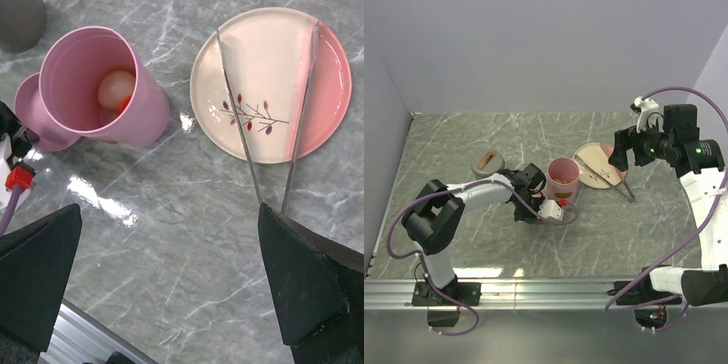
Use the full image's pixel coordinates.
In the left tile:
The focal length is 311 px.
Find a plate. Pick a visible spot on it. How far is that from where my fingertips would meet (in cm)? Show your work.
Where the fingertips would meet: at (167, 211), depth ≈ 14.9 cm
Plate: at (271, 80), depth ≈ 41.8 cm
Forward = object depth - fingertip depth = 41.8 - 14.9 = 26.9 cm
Right of the fingertips ≈ 13.1 cm
Down from the fingertips ≈ -14.3 cm
Distance = √(forward² + right² + down²) = √(26.9² + 13.1² + (-14.3)²) = 33.2 cm
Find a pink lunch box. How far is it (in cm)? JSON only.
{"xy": [145, 112], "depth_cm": 33.7}
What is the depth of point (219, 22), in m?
0.438
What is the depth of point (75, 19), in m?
0.472
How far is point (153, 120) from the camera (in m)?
0.381
